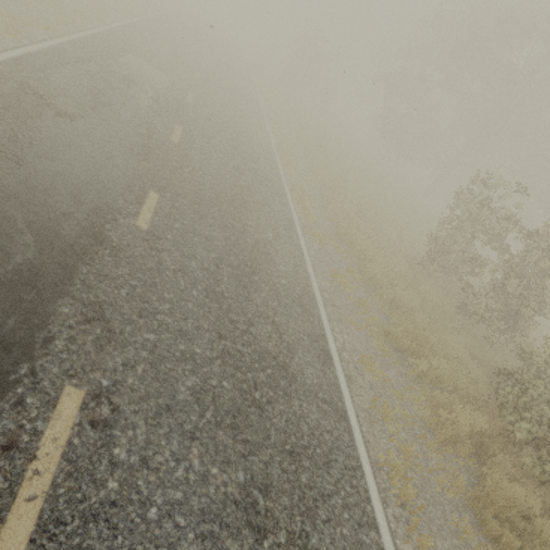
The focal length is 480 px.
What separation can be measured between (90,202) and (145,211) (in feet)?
3.14

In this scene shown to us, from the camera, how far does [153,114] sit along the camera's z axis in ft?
40.7

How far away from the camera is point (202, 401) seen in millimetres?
5085

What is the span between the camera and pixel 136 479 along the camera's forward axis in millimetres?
3918

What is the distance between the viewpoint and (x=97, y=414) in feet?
13.8

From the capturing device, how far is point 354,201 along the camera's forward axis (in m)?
18.4

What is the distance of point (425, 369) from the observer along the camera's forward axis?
9.07 m

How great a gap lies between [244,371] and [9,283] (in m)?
2.74

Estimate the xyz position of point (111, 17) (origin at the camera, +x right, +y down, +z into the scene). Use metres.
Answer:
(-7.05, -11.16, 21.35)

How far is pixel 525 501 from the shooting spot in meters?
7.60

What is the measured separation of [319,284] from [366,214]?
28.4 ft

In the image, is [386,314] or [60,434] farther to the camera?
[386,314]

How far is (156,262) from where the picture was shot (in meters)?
6.77

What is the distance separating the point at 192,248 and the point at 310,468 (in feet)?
13.0

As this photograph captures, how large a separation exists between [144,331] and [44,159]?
360 cm

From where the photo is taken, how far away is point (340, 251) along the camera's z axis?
13.3m

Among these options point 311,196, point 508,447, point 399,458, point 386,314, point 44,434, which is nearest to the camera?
point 44,434

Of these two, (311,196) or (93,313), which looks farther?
(311,196)

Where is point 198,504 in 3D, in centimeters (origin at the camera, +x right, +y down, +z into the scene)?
(-65, 195, 405)

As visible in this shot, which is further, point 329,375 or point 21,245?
point 329,375

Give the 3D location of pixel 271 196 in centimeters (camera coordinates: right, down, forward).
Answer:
(-8, -211, 1301)

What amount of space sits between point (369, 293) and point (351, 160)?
19.2 meters

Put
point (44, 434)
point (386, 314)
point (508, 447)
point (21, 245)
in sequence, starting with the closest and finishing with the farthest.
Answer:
point (44, 434), point (21, 245), point (508, 447), point (386, 314)
